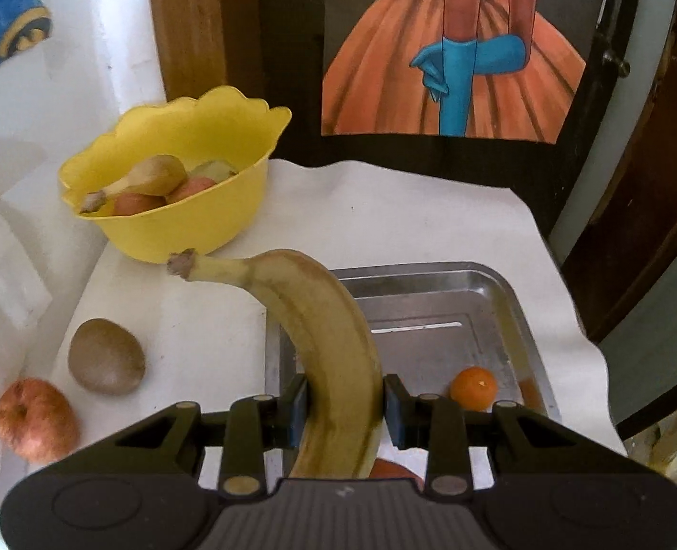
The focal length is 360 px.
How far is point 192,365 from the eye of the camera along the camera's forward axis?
24.8cm

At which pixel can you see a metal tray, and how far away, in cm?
(501, 290), 28.2 cm

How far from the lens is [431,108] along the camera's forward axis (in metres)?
0.64

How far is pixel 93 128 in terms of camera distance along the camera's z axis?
0.30 metres

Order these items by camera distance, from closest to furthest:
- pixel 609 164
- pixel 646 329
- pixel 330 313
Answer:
pixel 330 313 < pixel 646 329 < pixel 609 164

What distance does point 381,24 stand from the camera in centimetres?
49.5

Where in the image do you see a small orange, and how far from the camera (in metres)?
(473, 388), 0.215 metres

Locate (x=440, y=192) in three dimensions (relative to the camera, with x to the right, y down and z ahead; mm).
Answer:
(121, -100, 403)

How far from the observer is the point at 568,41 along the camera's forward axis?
52.1 cm

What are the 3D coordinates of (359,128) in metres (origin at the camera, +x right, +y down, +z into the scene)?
(0.041, -0.292, 0.662)

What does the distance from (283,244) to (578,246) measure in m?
0.92

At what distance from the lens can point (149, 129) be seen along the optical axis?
328mm

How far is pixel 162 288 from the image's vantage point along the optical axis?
294mm

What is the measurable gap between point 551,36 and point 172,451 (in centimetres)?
85.5

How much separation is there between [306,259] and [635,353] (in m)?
0.87

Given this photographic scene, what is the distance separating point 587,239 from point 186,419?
3.457 feet

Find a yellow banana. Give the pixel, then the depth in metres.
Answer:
[315,318], 0.132 metres

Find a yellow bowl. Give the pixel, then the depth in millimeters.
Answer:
(171, 232), 251 millimeters

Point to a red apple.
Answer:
[35,419]

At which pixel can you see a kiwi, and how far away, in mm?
[106, 356], 206 mm

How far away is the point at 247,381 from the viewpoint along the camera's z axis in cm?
24.3

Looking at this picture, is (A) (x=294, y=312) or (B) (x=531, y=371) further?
(B) (x=531, y=371)
